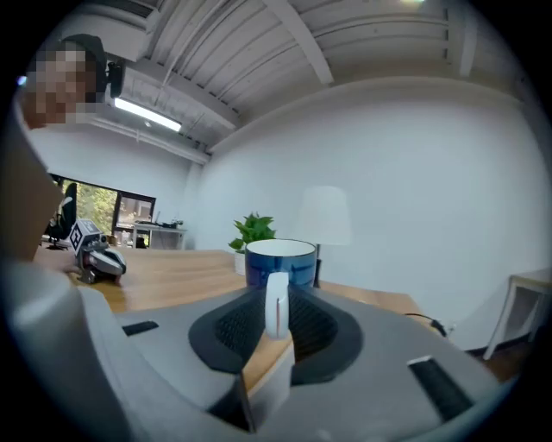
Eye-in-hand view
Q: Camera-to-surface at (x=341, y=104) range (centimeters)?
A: The estimated depth of the surface at (x=341, y=104) from the camera is 112.1 cm.
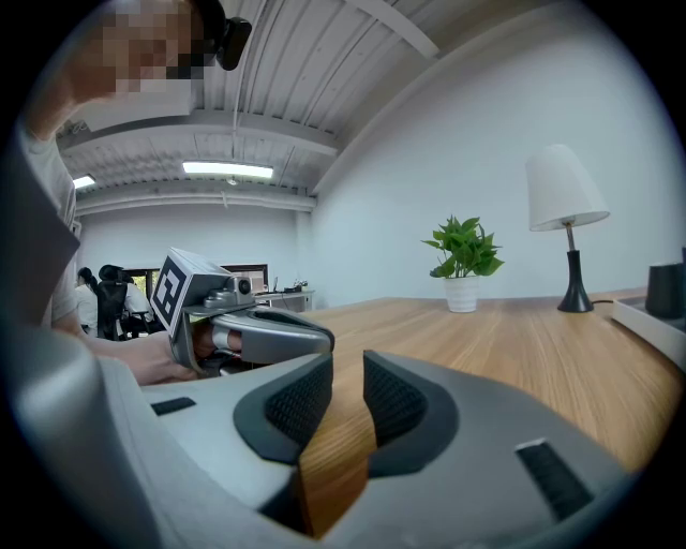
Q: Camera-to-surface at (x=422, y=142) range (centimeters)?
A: The estimated depth of the surface at (x=422, y=142) from the camera is 110.6 cm.
